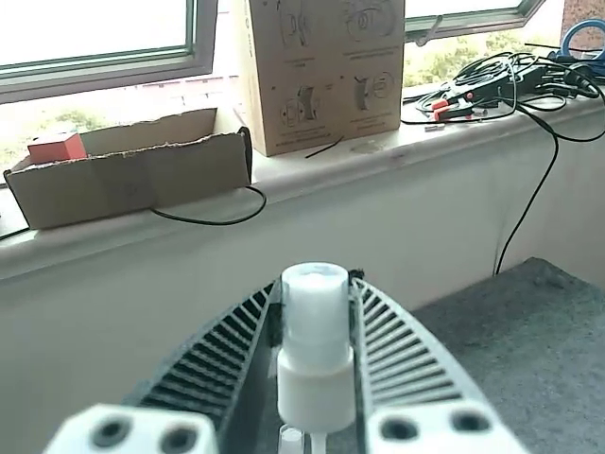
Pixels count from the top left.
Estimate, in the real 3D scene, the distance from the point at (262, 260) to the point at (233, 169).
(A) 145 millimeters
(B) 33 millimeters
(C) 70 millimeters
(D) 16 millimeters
(A)
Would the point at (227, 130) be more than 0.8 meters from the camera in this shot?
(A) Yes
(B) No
(B)
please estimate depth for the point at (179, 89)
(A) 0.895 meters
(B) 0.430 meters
(A)
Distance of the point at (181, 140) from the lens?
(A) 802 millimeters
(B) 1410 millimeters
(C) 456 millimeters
(C)
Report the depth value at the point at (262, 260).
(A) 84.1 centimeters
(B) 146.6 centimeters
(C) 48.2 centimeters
(C)
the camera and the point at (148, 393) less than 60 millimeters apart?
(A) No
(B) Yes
(A)
